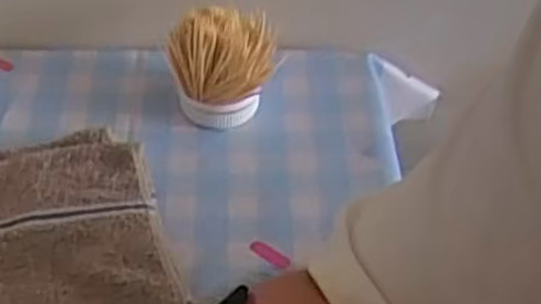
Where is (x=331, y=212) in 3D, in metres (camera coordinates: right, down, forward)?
(0.039, 0.040, 0.567)

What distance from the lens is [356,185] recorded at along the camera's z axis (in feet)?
1.91

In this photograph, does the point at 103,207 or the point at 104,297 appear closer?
the point at 104,297

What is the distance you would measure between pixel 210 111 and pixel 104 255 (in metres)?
0.16

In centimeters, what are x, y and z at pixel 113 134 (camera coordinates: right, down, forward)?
(-10.4, -1.2, 57.0)

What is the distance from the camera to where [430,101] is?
2.358 ft

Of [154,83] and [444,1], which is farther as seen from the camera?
[444,1]

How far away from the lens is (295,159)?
59.7cm

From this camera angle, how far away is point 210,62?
0.61m

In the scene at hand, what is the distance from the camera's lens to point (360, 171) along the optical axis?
0.59 metres

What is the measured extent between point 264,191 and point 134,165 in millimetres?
92

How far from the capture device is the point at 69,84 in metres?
0.63

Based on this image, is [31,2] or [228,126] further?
[31,2]

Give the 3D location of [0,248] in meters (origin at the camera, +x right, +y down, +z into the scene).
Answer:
(-0.157, 0.056, 0.493)

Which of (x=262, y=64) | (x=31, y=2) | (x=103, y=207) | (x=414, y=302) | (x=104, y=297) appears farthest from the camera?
(x=31, y=2)

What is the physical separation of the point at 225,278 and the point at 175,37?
0.17 m

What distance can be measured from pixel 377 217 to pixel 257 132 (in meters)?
0.24

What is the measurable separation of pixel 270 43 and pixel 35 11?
0.23 meters

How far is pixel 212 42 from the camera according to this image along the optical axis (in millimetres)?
607

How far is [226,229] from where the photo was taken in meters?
0.55

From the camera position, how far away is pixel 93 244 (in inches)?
19.43

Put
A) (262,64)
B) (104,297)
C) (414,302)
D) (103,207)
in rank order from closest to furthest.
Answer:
(414,302) → (104,297) → (103,207) → (262,64)

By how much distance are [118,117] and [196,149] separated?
62 mm
